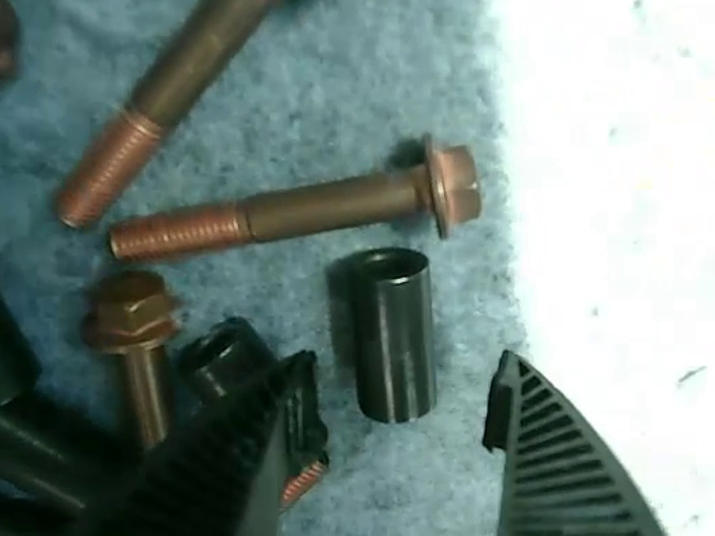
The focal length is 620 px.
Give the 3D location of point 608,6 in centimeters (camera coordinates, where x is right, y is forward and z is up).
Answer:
(4.9, 12.0, 5.1)

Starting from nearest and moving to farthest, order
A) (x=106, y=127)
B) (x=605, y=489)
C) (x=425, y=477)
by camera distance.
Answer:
(x=605, y=489)
(x=106, y=127)
(x=425, y=477)

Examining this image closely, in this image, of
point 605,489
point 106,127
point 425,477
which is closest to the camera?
point 605,489

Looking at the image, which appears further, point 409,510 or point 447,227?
point 409,510

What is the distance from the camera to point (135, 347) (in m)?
0.124

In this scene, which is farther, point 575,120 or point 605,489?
point 575,120

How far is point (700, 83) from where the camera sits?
4.97 inches

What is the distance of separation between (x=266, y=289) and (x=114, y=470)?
0.054m

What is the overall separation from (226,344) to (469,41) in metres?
0.079

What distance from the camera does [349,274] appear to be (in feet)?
0.437

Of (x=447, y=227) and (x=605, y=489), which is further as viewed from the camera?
(x=447, y=227)

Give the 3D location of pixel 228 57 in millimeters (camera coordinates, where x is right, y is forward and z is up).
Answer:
(-23, 112, 38)

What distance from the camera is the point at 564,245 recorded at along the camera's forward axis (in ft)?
0.452

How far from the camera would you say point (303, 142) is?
4.95 inches

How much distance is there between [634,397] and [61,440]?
0.443 ft

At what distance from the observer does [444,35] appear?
4.72 inches

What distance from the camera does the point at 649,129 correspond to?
129 mm

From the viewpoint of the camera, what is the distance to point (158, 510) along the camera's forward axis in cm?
8.4

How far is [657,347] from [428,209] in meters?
0.072

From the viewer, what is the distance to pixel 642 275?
0.465 ft

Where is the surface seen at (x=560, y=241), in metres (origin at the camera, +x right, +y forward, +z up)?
(0.045, 0.137, 0.006)

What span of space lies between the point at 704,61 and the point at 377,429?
10.8 centimetres

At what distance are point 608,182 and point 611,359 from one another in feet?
0.145
